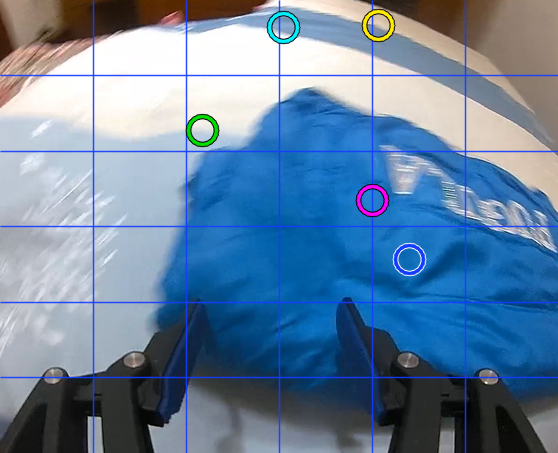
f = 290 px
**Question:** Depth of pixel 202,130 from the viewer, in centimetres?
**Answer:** Looks like 29.1 cm.

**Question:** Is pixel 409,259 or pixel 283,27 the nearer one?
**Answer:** Pixel 409,259 is closer to the camera.

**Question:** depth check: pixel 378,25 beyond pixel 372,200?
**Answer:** yes

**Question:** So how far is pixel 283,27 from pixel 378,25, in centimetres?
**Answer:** It's about 37.9 cm.

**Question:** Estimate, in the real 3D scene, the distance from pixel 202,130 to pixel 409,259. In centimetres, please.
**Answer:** 23.9 cm or so.

